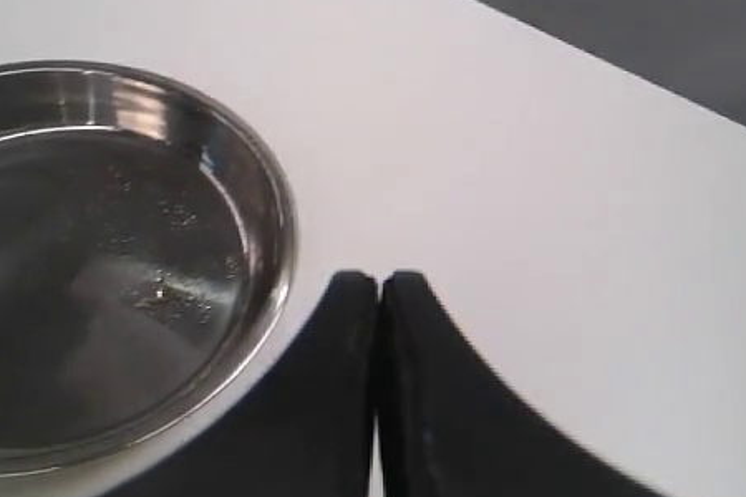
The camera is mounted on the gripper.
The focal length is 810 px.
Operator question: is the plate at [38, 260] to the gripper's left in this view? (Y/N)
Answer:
Y
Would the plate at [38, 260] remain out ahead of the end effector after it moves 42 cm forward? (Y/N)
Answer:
N
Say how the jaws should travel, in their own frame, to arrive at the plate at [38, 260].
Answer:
16.3 cm left, then 12.4 cm down, then 26.5 cm forward
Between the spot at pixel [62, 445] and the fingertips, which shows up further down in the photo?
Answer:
the spot at pixel [62, 445]
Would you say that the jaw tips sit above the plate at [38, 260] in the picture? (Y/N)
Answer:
N
